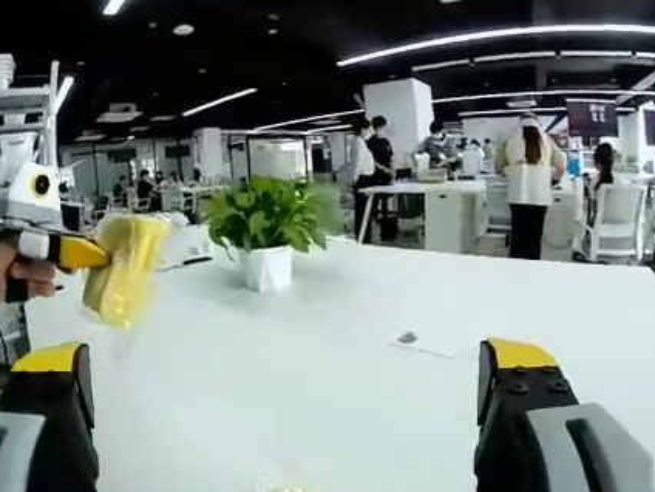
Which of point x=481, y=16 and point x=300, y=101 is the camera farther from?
point x=300, y=101
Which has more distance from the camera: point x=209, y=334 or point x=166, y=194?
point x=166, y=194
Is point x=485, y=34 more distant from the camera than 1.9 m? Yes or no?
yes
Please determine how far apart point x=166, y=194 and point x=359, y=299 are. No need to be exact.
~5.6 m
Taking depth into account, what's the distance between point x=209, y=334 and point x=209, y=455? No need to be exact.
~0.3 m
